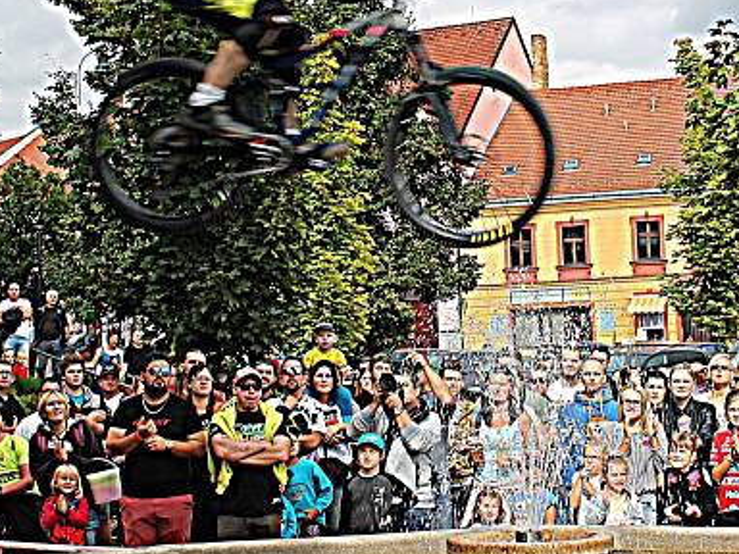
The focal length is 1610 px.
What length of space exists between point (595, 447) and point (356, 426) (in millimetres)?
2300

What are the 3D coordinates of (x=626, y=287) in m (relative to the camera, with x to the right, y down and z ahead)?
(9.54, 0.39, 59.47)

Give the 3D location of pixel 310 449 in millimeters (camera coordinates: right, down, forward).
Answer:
(-438, 1288, 12059)

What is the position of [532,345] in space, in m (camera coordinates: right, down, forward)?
(1.24, 0.52, 12.26)

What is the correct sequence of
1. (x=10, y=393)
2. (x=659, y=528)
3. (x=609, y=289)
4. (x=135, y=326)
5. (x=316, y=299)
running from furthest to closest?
(x=609, y=289)
(x=316, y=299)
(x=135, y=326)
(x=10, y=393)
(x=659, y=528)

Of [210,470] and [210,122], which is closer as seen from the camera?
[210,122]

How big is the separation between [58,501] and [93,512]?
0.87 ft

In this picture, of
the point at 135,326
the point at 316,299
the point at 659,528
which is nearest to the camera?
the point at 659,528

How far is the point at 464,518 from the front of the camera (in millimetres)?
11898

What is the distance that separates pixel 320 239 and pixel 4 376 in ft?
58.7

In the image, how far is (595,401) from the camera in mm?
11913

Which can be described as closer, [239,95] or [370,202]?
[239,95]

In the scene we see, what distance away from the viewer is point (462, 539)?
912 centimetres

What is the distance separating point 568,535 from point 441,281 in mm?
31300

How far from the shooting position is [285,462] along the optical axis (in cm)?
1174

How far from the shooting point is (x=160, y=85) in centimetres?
1178

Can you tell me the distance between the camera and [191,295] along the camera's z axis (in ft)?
74.0

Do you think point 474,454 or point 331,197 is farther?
point 331,197

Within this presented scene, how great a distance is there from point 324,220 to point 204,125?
22213 mm

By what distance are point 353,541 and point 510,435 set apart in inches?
54.9

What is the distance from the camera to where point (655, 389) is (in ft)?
43.4

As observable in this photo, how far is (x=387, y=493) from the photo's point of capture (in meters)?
12.2

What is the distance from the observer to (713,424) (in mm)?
12573
